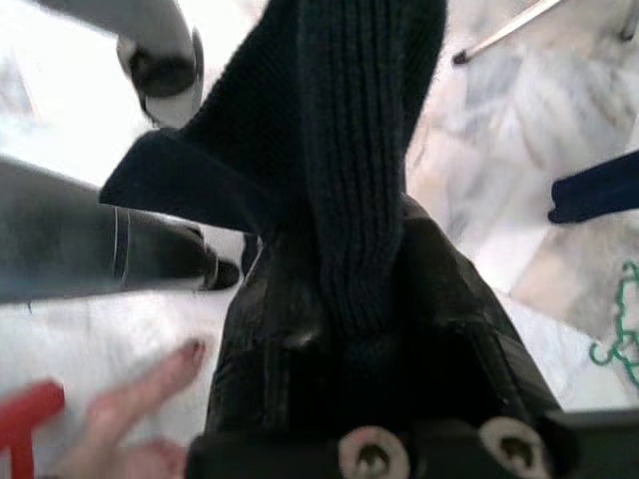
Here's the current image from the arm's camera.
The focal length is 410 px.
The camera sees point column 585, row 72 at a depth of 99.0 cm.
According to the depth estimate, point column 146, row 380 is 72.6 cm from the camera.
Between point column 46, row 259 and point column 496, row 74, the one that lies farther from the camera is point column 496, row 74.
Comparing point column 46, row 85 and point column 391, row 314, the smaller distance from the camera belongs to point column 391, row 314.
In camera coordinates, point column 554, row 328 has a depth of 90.5 cm.
